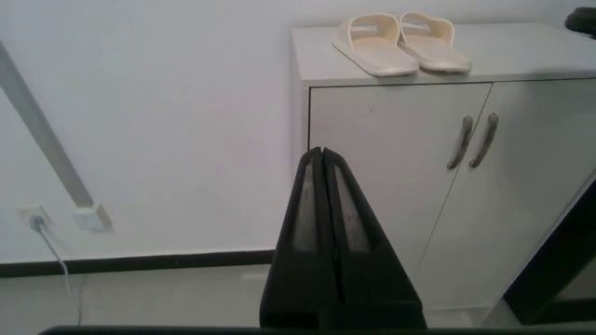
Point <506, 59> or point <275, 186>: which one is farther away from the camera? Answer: Point <275, 186>
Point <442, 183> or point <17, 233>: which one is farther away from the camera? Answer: Point <17, 233>
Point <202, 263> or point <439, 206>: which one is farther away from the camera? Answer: Point <202, 263>
